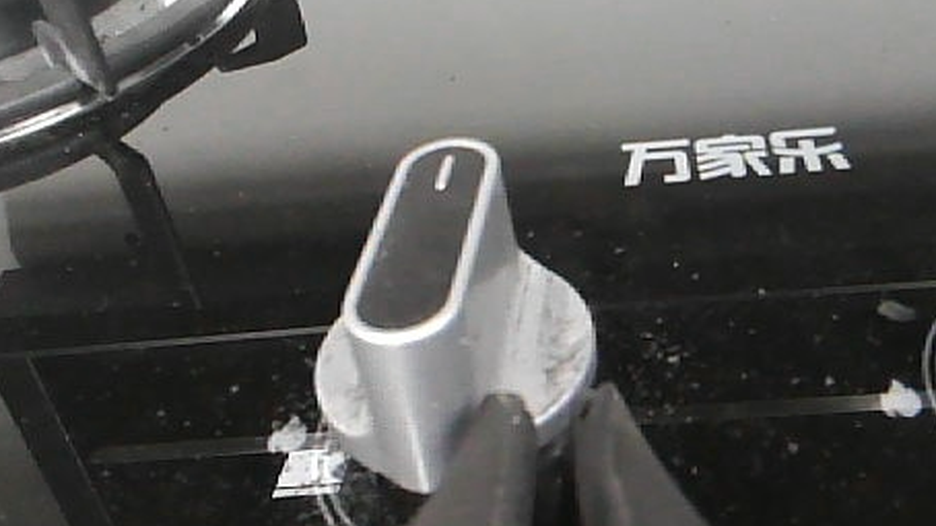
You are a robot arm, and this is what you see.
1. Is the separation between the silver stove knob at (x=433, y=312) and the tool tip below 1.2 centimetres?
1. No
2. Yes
1
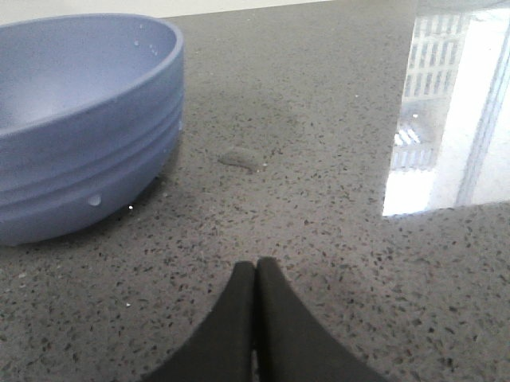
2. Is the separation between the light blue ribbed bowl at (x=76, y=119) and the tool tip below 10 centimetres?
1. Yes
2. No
1
